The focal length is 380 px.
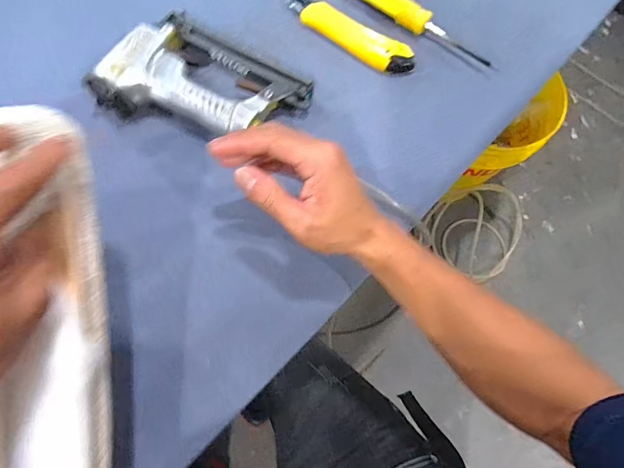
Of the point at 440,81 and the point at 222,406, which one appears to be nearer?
the point at 222,406

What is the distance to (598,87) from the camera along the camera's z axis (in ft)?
4.562

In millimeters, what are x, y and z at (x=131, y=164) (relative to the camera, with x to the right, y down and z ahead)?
(-181, -71, 368)

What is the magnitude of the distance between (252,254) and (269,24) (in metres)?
0.274

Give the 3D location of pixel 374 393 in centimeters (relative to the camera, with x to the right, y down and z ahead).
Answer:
(9.1, 23.6, 56.8)

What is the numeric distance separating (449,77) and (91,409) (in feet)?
1.456

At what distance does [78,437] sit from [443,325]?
0.263 metres

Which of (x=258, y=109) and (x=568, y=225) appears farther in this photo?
(x=568, y=225)

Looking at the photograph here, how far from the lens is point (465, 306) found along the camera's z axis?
11.65 inches

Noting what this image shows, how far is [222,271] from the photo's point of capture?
34.8cm

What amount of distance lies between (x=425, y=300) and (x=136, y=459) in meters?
0.267

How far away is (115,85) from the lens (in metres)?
0.353

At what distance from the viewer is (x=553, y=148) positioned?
1.243 metres

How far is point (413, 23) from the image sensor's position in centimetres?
42.3

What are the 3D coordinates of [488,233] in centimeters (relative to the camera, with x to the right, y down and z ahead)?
(53.2, -0.5, 115.7)

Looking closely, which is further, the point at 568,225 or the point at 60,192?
the point at 568,225

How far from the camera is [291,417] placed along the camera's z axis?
0.532 m

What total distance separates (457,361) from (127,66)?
1.349ft

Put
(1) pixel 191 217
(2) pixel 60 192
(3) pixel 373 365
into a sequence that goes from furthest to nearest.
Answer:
(3) pixel 373 365
(1) pixel 191 217
(2) pixel 60 192

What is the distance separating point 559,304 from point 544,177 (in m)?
0.406

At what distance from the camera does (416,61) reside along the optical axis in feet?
1.368

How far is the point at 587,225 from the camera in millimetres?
1202

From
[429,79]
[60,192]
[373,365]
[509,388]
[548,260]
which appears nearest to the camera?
[60,192]
